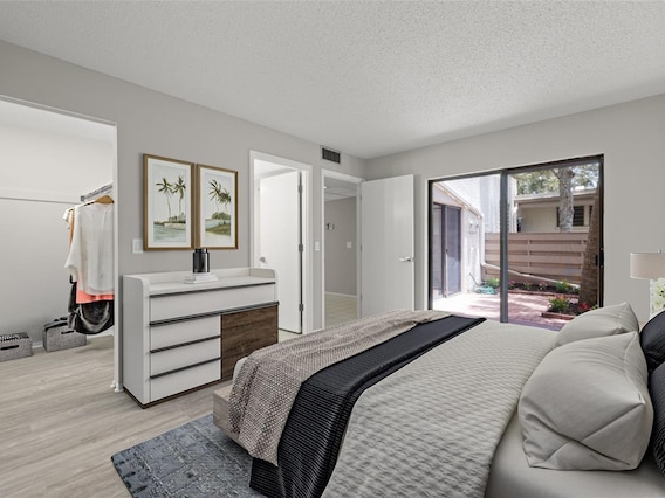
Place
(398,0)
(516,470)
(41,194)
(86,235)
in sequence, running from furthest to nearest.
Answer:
(41,194) → (86,235) → (398,0) → (516,470)

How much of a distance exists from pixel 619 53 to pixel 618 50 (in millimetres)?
47

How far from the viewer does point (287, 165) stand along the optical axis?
4.21 metres

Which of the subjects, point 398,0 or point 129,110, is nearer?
point 398,0

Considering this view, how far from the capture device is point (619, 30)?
2.09 meters

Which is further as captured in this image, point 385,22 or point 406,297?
point 406,297

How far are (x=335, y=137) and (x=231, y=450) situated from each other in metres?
3.57

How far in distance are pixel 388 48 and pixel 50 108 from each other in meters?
2.51

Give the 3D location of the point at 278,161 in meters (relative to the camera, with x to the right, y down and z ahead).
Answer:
(-0.66, -1.07, 4.06)

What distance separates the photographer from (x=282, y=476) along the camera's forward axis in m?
1.41

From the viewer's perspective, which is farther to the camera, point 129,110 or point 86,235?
point 86,235

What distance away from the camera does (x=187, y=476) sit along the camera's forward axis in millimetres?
1709

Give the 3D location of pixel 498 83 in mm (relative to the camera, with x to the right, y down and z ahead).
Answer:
(1419, -1417, 2807)

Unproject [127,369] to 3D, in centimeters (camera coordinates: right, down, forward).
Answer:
(-166, 98, 271)

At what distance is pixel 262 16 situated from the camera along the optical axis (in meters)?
2.02

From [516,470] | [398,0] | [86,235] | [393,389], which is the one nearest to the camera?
[516,470]

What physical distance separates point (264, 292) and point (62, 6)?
2433 mm

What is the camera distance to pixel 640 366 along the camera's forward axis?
3.62 ft

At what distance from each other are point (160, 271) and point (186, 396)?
1122 millimetres

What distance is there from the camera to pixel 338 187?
6.60m

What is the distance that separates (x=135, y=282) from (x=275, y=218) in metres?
2.45

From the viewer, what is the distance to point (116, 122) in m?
2.79

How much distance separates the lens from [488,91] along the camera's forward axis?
2.96 m
